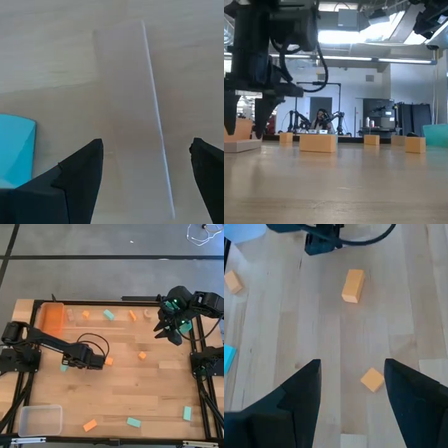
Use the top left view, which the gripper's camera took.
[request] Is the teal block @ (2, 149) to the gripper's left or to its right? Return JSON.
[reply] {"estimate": "left"}
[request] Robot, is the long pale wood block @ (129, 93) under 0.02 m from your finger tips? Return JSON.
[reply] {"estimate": false}
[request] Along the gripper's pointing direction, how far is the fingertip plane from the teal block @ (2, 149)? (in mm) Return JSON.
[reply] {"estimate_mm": 20}
